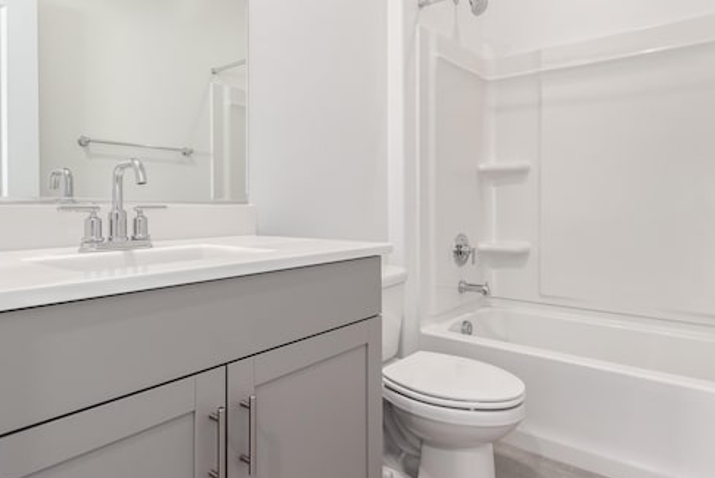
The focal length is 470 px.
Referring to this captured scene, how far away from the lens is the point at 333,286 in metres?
1.03

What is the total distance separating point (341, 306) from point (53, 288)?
58cm

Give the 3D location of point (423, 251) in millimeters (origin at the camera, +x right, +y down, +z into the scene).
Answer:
(304, 54, 2169)

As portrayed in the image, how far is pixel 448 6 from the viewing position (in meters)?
2.31

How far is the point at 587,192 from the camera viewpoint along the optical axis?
2.39m

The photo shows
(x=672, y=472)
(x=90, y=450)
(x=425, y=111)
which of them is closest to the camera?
(x=90, y=450)

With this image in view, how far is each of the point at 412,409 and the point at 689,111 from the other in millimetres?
1870

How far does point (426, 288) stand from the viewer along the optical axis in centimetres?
220

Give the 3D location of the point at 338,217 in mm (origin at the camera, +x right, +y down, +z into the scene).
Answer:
(-74, -86, 1837)

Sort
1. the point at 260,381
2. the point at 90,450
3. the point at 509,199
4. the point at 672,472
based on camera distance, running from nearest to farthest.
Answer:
1. the point at 90,450
2. the point at 260,381
3. the point at 672,472
4. the point at 509,199

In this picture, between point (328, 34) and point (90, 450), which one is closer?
point (90, 450)

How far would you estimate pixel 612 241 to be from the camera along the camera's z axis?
2343mm

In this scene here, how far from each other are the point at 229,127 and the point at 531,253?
1806 mm

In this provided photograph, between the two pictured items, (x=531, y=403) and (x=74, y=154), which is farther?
(x=531, y=403)

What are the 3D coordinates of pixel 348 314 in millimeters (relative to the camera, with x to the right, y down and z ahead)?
(-19, 168, 1076)

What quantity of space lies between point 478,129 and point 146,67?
1.83 metres

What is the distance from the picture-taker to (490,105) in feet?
8.73

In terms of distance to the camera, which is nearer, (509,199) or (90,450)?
(90,450)

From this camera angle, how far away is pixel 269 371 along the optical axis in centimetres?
89

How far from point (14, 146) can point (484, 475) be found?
155cm

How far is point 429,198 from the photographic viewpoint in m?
2.19

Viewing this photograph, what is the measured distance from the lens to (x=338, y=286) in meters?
1.05

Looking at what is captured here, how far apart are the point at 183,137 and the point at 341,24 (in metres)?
0.84
